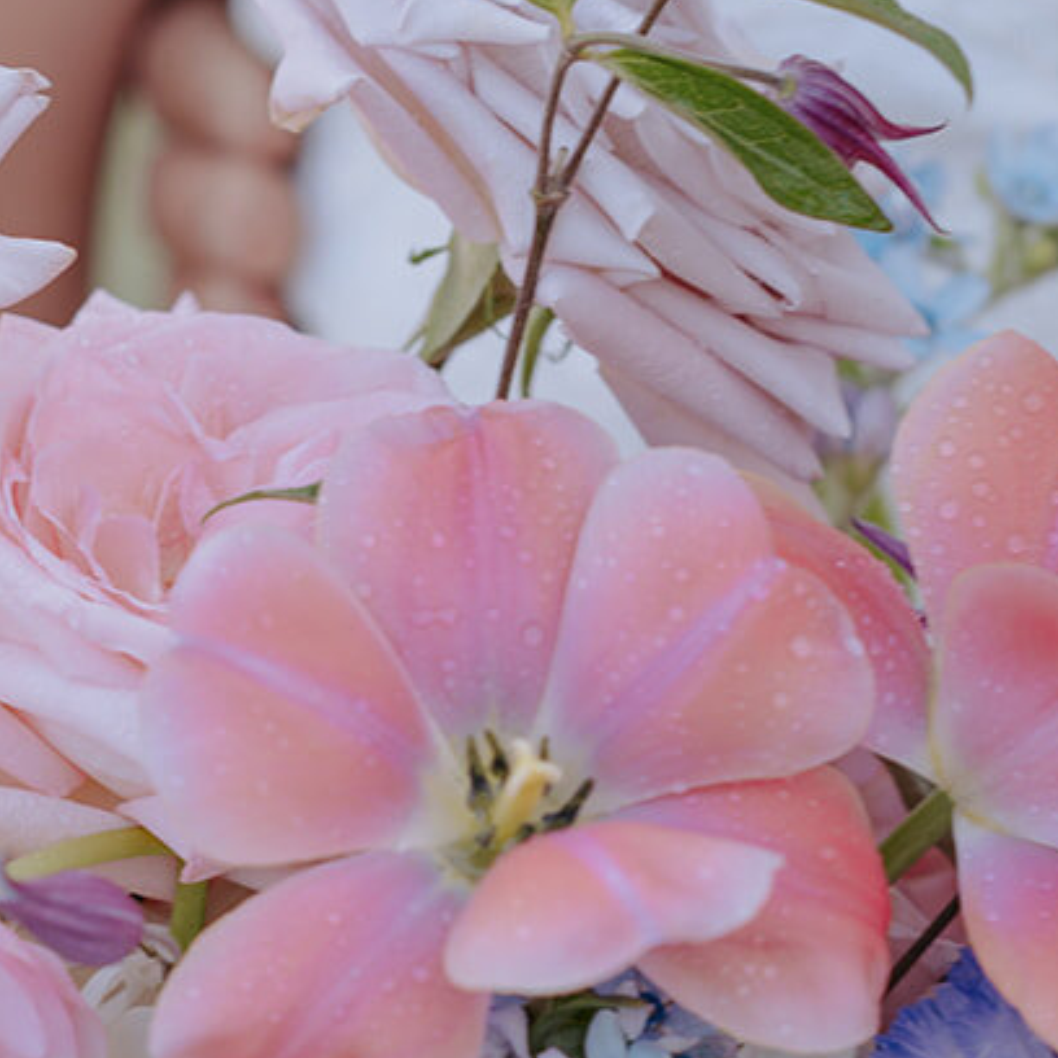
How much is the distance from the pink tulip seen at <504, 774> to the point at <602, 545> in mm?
27 mm
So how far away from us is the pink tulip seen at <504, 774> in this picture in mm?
500 mm
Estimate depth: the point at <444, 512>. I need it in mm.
496 mm
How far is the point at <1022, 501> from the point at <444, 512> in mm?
68 mm
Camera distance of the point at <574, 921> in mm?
467 mm
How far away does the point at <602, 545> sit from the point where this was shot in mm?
495 mm
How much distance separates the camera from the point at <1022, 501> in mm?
511 mm
